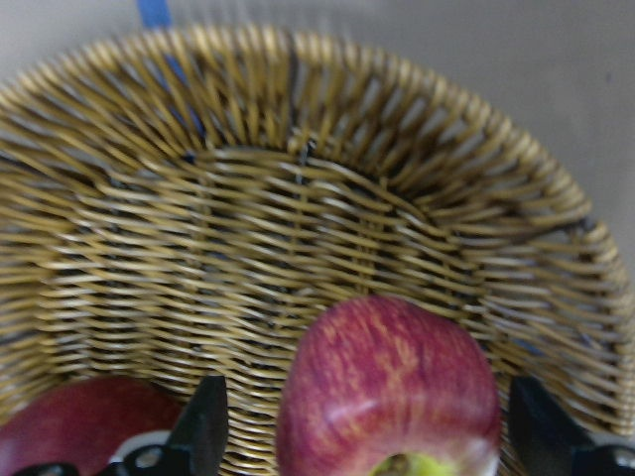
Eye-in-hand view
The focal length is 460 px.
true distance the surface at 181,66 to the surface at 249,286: 81 millimetres
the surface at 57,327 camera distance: 183 millimetres
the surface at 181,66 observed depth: 130 millimetres
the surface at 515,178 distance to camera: 137 millimetres
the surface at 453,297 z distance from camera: 172 millimetres
